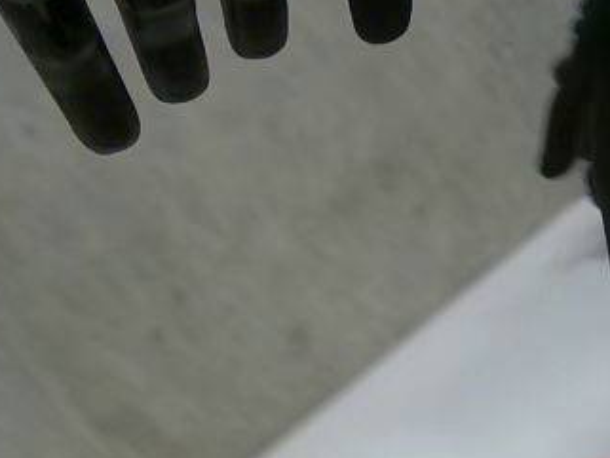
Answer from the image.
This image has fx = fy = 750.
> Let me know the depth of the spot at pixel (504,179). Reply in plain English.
About 0.877 m from the camera.
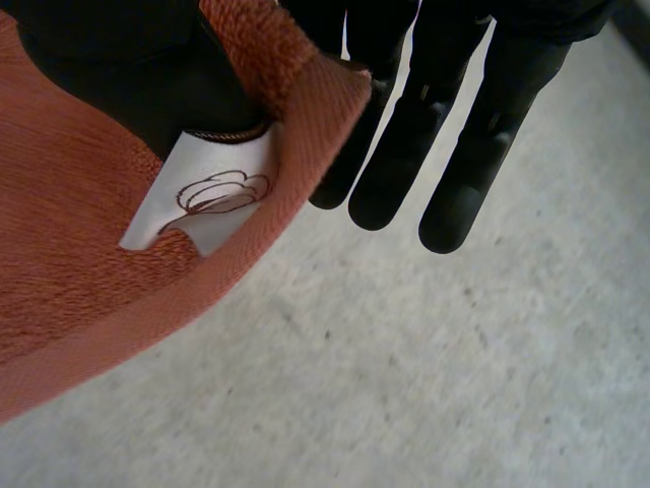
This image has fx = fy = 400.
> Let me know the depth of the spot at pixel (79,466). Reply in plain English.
About 0.438 m from the camera.
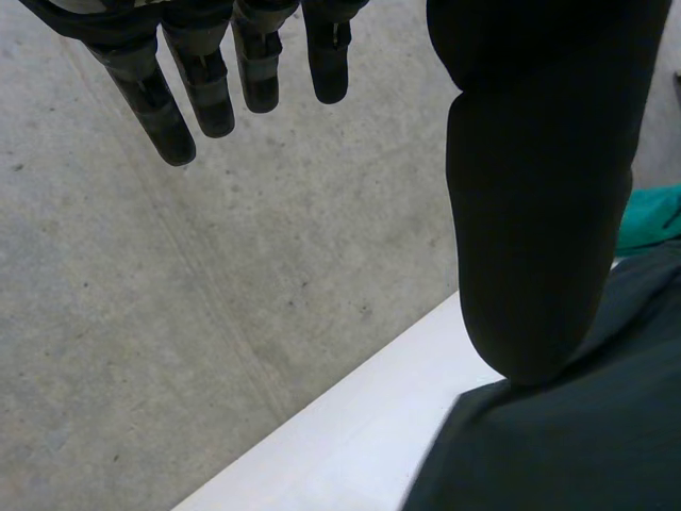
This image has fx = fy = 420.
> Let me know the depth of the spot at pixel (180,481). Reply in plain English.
About 0.566 m from the camera.
